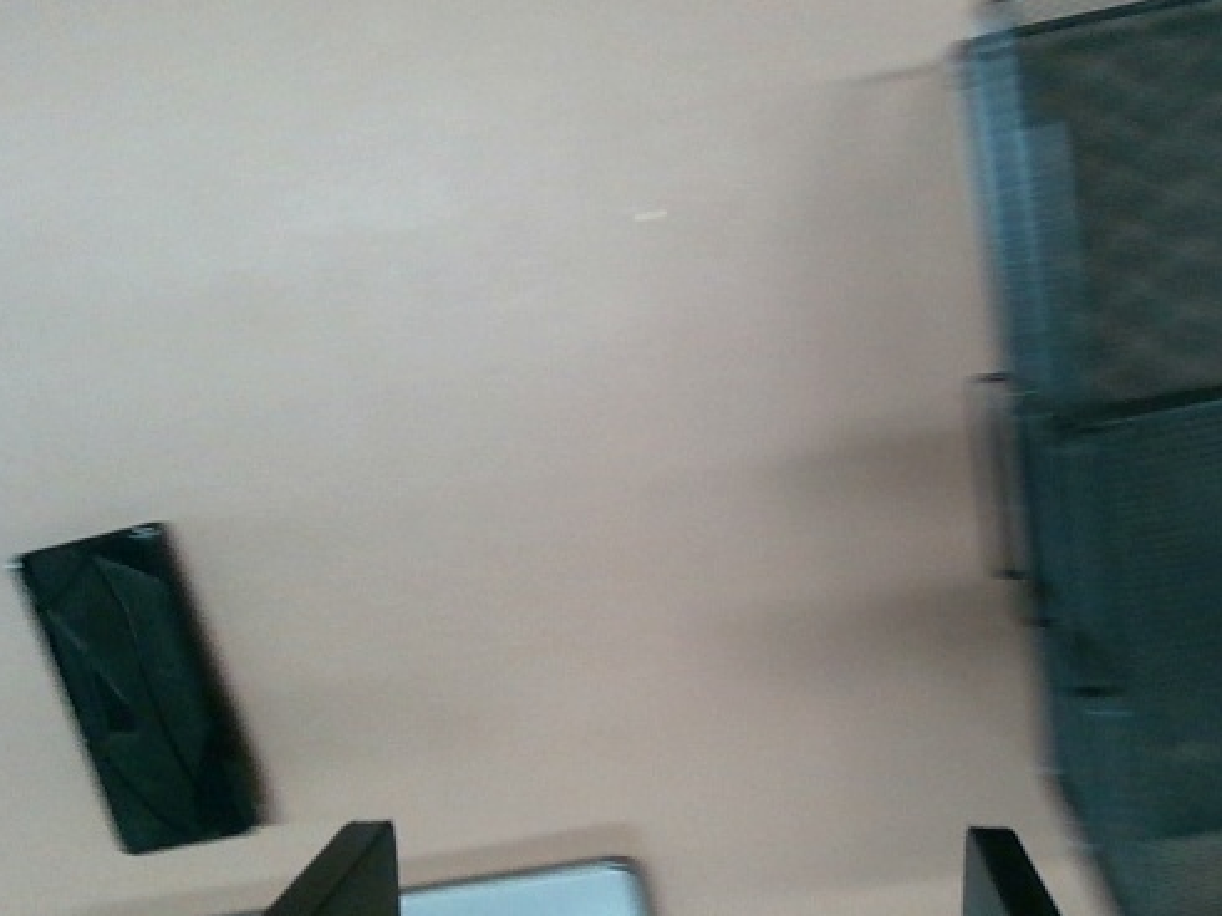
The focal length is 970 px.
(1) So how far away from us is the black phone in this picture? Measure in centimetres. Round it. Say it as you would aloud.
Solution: forty-five centimetres
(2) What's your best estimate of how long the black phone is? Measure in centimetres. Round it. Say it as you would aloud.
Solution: sixteen centimetres
